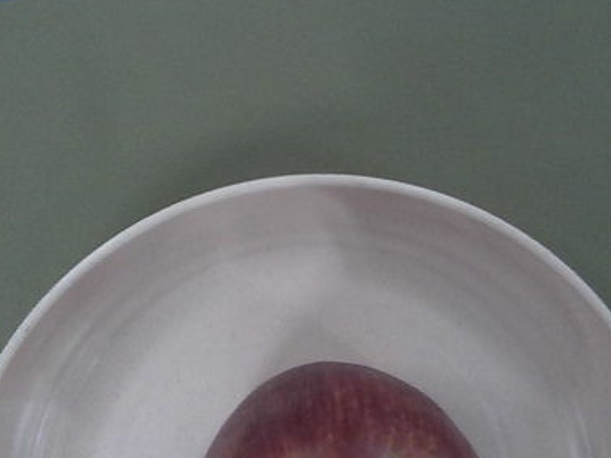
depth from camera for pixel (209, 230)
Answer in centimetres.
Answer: 20
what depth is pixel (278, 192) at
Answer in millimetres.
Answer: 200
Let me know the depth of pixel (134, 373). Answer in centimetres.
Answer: 22
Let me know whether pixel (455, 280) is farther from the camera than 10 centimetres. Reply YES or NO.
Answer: YES
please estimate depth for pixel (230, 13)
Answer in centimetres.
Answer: 22
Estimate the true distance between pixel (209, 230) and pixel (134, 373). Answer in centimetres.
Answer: 5
